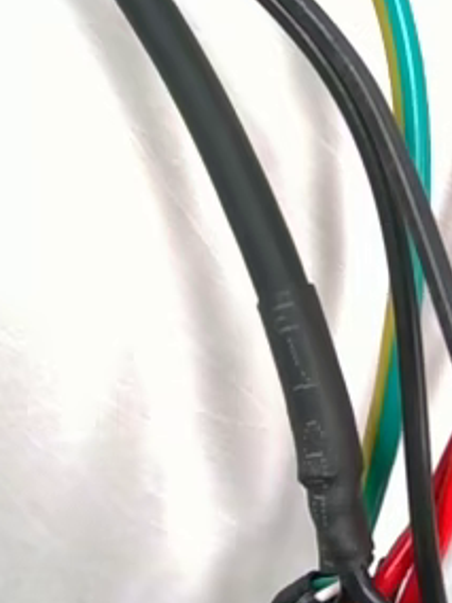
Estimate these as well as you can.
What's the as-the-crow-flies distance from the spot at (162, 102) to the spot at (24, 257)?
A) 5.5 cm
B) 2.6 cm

B)

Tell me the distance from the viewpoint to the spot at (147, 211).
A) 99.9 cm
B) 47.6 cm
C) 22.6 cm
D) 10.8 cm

D)

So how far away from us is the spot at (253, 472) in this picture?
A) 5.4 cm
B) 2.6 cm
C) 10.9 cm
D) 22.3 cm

C)

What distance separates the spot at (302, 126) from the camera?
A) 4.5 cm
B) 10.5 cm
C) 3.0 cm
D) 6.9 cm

B)

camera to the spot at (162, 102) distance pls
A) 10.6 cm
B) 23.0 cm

A)

